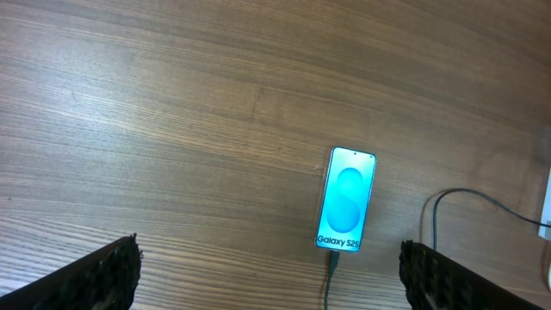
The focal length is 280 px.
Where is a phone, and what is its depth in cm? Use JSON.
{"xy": [350, 169], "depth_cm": 40.2}
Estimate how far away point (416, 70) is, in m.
0.43
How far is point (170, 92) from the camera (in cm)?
36.1
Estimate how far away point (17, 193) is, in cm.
32.6
